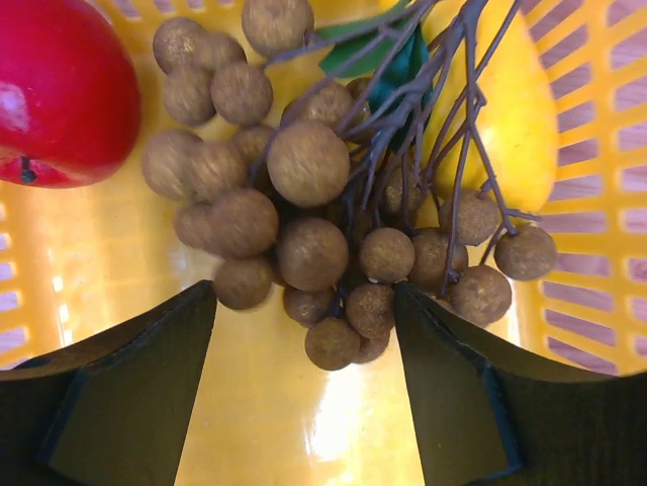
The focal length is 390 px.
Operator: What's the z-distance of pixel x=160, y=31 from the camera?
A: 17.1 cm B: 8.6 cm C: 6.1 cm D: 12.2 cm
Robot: A
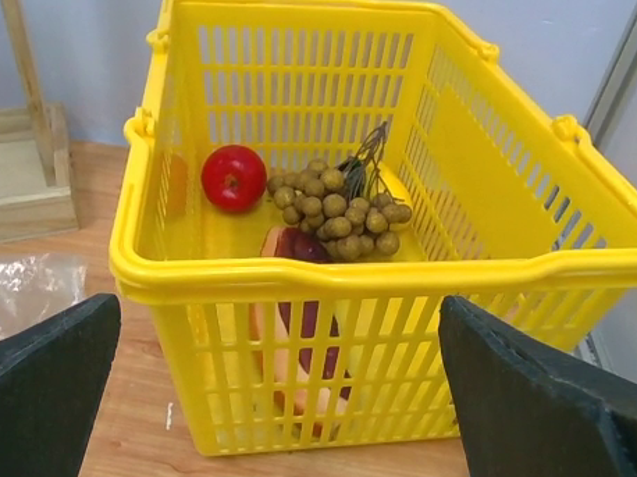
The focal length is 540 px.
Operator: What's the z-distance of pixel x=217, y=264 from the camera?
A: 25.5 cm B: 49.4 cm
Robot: A
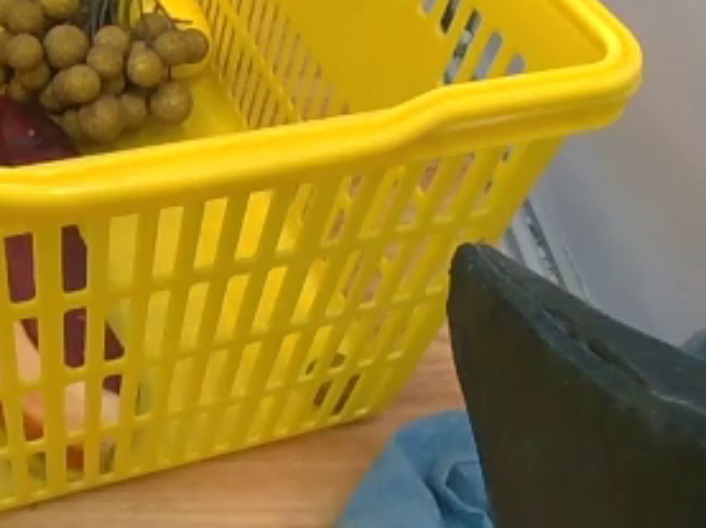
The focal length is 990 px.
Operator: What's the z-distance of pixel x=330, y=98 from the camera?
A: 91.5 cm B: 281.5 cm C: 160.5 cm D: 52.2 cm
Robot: D
